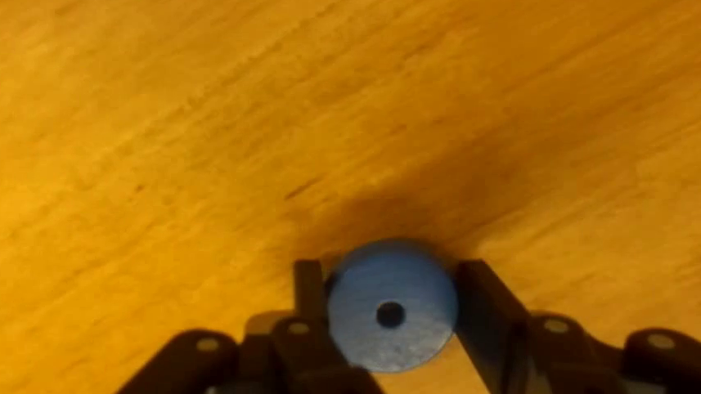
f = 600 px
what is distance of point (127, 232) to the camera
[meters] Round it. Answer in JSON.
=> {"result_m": 0.18}
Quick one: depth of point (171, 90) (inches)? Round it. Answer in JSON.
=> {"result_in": 7}
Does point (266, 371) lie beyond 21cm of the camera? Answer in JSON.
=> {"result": false}
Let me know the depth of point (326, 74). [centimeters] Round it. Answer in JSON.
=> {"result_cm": 16}
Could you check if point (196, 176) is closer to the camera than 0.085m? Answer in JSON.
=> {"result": false}
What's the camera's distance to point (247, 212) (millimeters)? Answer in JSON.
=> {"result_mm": 174}
